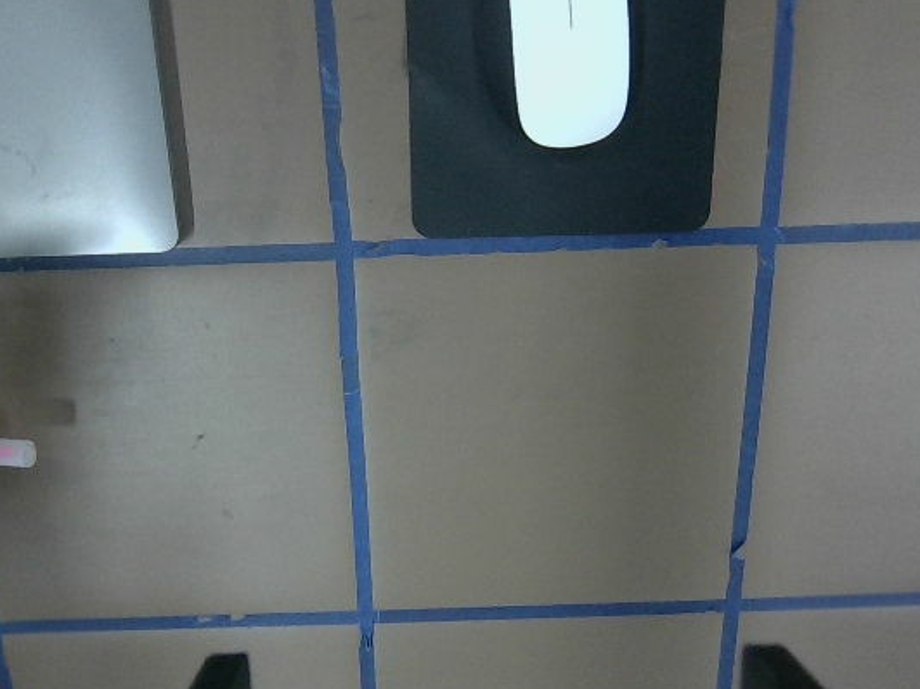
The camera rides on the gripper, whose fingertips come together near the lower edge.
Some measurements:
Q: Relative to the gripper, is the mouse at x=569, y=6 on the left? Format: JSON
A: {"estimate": false}
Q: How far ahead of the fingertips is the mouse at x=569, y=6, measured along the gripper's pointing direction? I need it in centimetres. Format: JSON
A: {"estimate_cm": 25.9}
